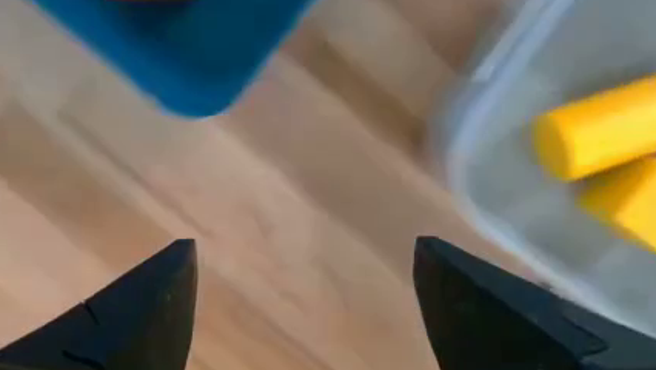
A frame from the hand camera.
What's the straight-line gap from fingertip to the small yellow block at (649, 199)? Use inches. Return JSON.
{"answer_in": 6.6}

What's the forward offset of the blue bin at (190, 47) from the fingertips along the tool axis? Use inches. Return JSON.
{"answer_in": 5.5}

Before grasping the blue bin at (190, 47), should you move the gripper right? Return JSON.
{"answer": false}

